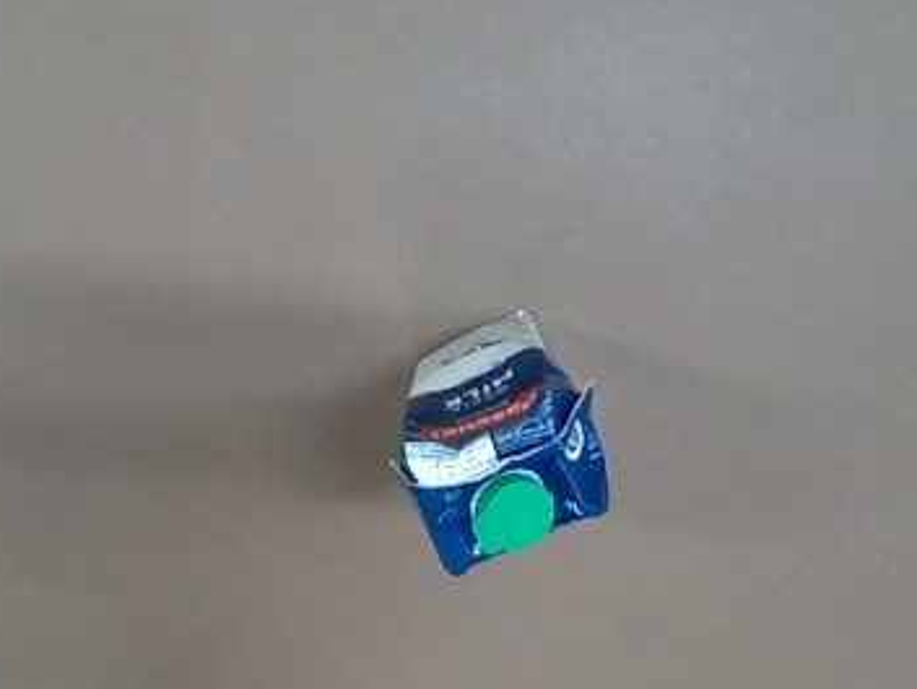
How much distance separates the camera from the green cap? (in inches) 15.7
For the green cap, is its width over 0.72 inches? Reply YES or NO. YES
